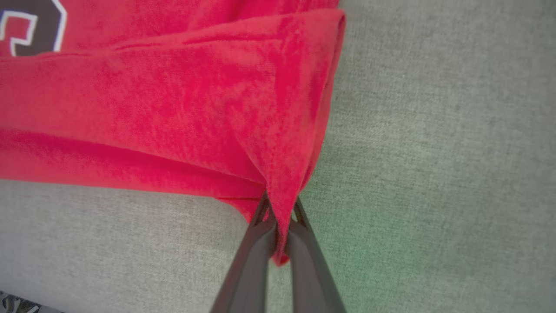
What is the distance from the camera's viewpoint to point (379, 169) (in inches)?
4.05

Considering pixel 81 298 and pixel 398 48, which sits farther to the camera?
pixel 81 298

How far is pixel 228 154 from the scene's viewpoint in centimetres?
9.4

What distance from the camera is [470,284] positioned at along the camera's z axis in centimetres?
10.5

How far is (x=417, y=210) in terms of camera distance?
10.4cm

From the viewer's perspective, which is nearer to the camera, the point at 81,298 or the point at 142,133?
the point at 142,133

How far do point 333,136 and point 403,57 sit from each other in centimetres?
4.8

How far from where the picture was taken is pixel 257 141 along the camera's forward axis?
89 mm

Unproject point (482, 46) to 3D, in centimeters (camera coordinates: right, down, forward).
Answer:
(9.7, -5.2, 9.7)

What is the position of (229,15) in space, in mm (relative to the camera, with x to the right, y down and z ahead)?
(-21, -61, 93)

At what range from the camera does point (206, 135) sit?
0.09m

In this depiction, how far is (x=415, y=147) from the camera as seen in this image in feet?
0.33

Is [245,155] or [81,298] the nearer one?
[245,155]

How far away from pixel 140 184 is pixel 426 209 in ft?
0.46

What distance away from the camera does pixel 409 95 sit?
10.0cm

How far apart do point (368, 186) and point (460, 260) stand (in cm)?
6.1

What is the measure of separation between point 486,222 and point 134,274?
0.19m

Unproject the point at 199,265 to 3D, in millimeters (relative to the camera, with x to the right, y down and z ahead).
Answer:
(-41, 58, 115)

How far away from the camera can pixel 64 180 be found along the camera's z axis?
4.35 inches

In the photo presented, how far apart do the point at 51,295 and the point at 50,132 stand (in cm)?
10.5

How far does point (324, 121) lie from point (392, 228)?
0.06 metres
